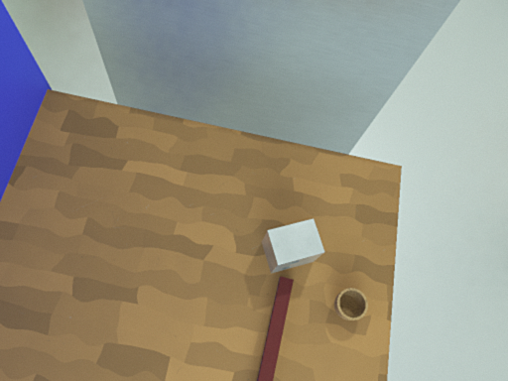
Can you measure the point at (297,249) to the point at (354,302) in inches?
6.7 inches

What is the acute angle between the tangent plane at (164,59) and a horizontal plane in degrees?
90 deg

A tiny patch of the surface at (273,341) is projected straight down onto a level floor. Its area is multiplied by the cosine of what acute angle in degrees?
1 deg

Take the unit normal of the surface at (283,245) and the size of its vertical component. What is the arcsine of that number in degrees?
90 deg

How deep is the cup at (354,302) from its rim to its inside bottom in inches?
1.4 inches

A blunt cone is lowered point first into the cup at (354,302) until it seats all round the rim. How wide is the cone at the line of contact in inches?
1.9 inches

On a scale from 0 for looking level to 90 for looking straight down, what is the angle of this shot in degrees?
69 deg

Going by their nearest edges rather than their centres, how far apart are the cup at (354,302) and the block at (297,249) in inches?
2.9 inches

